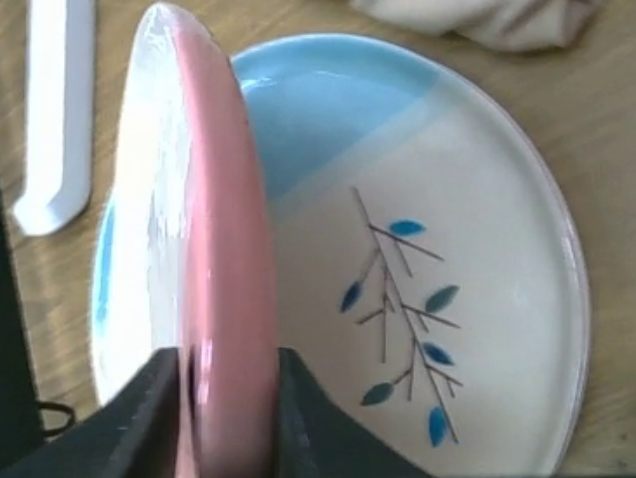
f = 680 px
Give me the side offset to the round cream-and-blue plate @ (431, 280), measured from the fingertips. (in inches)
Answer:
2.5 inches right.
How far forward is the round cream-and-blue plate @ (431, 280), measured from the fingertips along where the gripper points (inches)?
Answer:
2.4 inches.
